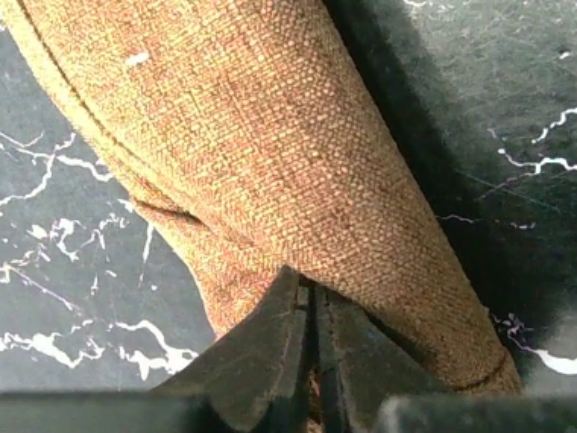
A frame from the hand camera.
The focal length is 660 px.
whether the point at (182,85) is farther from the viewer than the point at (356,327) Yep.
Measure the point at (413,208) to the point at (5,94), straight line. About 15.8 cm.
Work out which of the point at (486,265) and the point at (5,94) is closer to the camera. The point at (486,265).
